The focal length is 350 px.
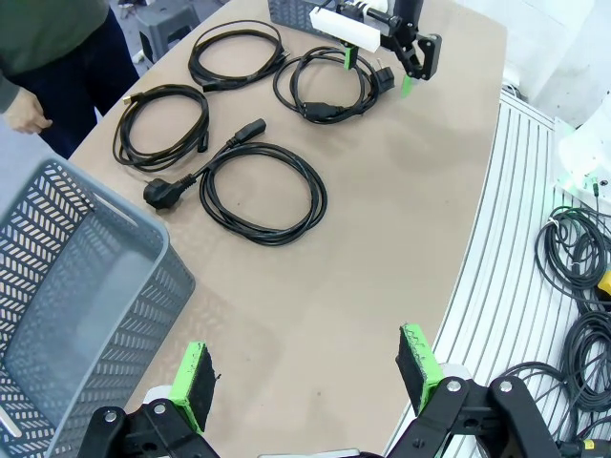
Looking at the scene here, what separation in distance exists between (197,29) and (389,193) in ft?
1.650

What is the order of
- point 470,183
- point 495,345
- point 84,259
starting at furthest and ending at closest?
point 495,345 → point 470,183 → point 84,259

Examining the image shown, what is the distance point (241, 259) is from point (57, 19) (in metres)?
0.652

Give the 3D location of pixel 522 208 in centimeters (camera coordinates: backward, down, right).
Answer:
(-60.3, -4.9, 44.7)

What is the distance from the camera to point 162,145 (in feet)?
1.542

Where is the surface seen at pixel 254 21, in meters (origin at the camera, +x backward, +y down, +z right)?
(-0.579, -0.410, -0.095)

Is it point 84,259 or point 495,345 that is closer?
point 84,259

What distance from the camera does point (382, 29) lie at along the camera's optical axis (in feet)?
1.046

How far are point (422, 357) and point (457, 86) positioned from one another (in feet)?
1.878

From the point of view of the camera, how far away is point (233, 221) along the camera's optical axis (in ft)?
1.372

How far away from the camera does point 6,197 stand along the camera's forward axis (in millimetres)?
1334

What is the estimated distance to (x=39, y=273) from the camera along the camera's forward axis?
0.370 m

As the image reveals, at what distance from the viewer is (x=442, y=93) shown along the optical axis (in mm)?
523

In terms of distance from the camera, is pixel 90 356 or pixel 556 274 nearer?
pixel 90 356

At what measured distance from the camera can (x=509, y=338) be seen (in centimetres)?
51.0

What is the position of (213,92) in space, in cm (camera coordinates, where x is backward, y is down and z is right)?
(-51.1, -22.6, -14.5)

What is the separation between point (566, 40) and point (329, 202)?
1.262 m

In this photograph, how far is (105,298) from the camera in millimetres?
379

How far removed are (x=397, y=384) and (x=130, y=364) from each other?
29.1 centimetres

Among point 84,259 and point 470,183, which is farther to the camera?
point 470,183

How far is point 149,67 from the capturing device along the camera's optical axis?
1712 millimetres

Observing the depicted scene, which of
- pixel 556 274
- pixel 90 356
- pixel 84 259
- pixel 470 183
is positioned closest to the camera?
pixel 90 356

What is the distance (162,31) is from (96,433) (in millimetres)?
1757
